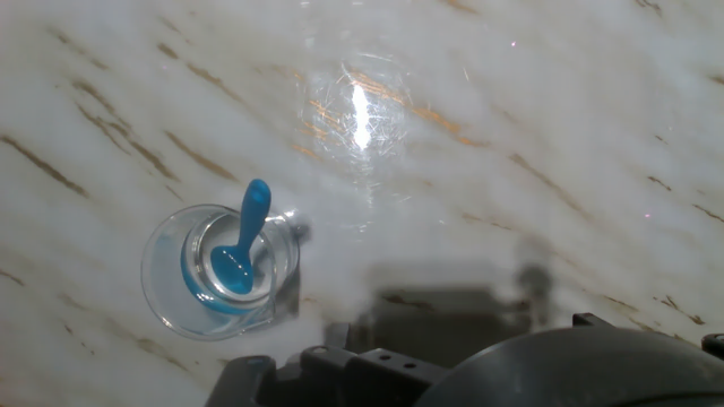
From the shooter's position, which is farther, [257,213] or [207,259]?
[207,259]

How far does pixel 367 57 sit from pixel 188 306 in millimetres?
240

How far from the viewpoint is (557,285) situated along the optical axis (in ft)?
1.395

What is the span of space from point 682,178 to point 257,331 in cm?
37.4

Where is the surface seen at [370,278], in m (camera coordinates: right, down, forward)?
(0.001, 0.061, 0.426)

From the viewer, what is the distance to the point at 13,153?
42.5 cm

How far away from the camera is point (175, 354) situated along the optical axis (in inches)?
16.90

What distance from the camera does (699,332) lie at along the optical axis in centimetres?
42.4

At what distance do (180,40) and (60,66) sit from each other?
0.334 ft

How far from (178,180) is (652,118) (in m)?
0.394

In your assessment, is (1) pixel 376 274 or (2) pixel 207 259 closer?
(2) pixel 207 259

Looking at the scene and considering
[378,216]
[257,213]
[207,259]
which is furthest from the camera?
[378,216]

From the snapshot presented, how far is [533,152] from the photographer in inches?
16.67

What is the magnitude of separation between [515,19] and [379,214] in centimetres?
19.4

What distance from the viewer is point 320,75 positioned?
1.387 feet

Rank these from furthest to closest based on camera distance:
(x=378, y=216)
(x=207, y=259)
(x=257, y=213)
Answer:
(x=378, y=216) > (x=207, y=259) > (x=257, y=213)

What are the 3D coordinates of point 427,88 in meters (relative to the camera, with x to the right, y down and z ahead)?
(0.048, -0.096, 0.423)

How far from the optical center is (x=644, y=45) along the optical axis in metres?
0.420

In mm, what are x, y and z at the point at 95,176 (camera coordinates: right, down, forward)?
(-227, -24, 426)

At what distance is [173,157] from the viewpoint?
42.5 cm

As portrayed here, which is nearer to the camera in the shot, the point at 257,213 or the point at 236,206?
the point at 257,213

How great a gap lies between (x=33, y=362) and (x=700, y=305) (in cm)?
55.8

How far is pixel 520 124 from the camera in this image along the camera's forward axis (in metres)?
0.423
